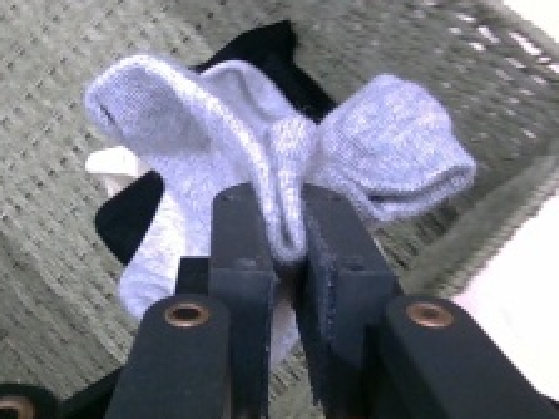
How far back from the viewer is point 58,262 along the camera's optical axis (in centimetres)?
30.5

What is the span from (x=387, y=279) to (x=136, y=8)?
304mm

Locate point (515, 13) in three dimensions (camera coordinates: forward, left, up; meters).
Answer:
(0.200, -0.083, 0.070)

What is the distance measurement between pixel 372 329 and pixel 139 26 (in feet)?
0.981

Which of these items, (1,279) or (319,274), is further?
(1,279)

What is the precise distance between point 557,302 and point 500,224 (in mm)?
141

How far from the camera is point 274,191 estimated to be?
0.109 m

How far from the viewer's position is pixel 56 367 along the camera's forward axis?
11.61 inches

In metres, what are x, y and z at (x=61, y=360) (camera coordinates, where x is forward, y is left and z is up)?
(0.296, 0.122, -0.084)

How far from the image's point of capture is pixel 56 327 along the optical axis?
0.298 meters

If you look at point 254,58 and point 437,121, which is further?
point 254,58

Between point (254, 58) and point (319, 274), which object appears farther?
point (254, 58)

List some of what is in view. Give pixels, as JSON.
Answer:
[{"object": "grey sock", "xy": [249, 146]}]

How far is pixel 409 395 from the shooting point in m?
0.065

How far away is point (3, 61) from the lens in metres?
0.327

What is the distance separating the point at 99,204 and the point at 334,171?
0.667 feet

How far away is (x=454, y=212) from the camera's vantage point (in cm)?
30.6

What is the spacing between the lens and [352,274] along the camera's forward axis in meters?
0.080
